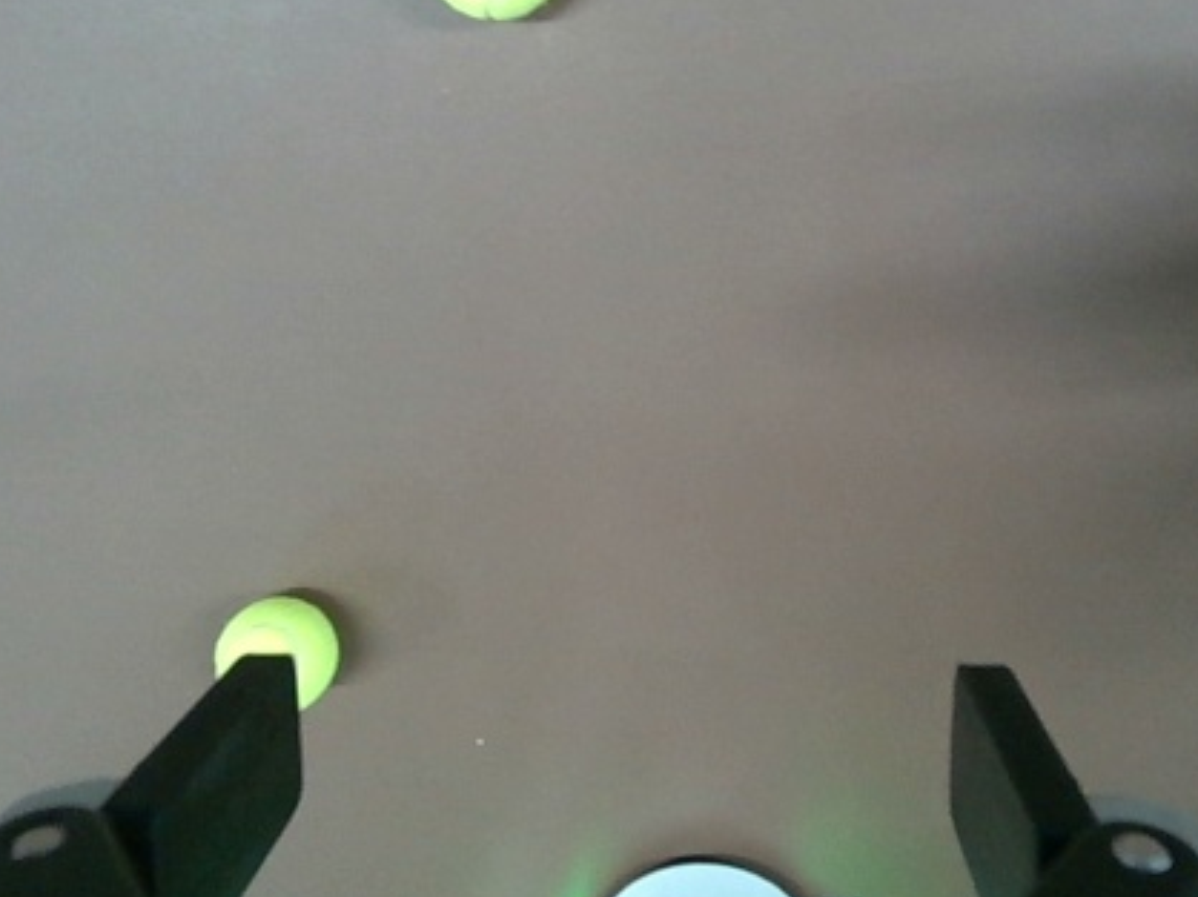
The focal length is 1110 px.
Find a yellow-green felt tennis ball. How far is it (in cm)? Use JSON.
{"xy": [290, 626], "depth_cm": 63.1}
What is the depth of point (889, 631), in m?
0.672
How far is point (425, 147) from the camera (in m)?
0.597
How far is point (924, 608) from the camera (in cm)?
66.8
